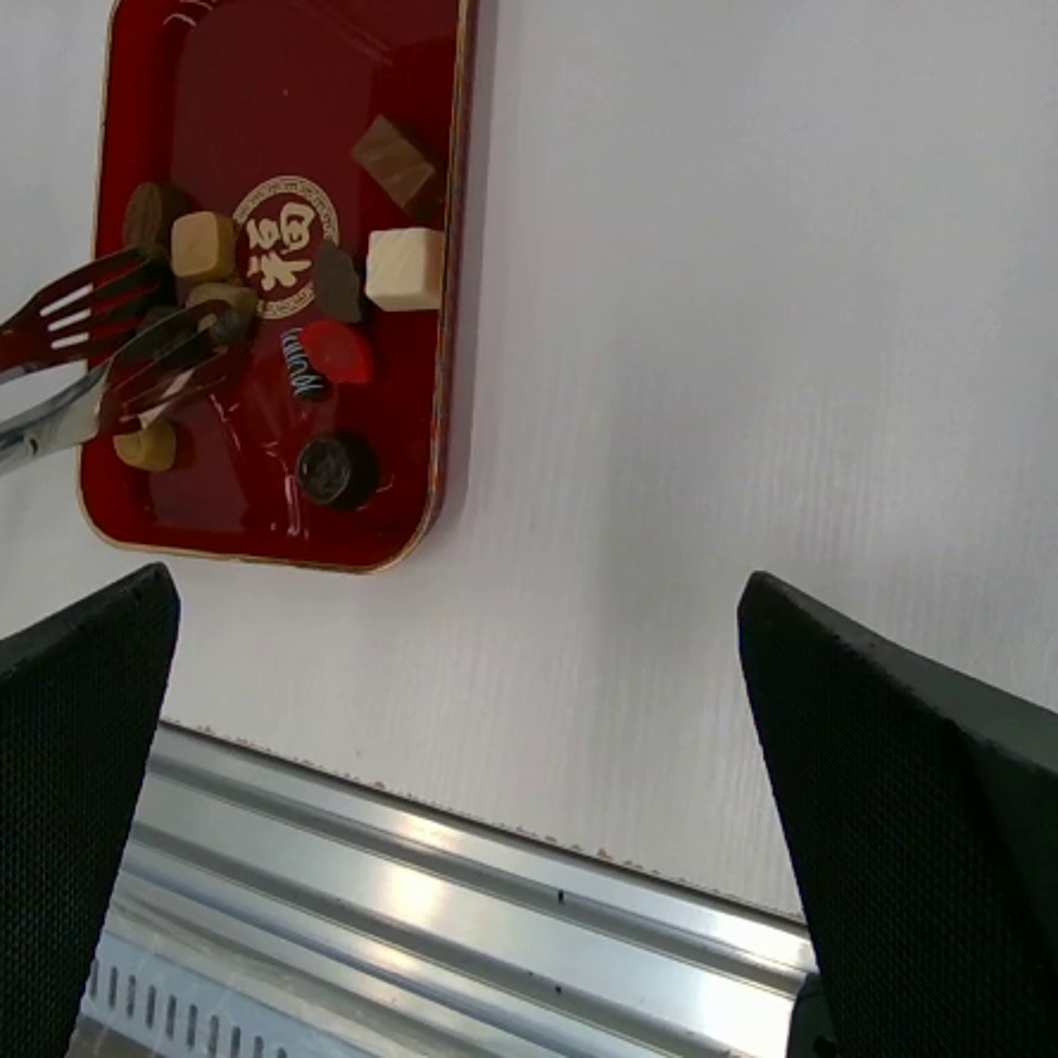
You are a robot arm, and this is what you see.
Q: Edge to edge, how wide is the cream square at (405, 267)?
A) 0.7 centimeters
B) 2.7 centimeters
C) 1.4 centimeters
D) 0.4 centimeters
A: B)
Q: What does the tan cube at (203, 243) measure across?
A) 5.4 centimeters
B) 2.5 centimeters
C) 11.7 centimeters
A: B)
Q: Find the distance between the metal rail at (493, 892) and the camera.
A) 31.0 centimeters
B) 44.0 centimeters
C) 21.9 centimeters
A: A)
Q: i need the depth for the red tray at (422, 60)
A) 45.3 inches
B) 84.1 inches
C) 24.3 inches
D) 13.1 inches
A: D)
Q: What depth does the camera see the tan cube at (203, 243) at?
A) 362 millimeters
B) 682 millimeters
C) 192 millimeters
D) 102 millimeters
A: A)
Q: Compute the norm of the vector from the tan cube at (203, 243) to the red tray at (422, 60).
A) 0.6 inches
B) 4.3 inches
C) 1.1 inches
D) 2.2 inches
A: B)
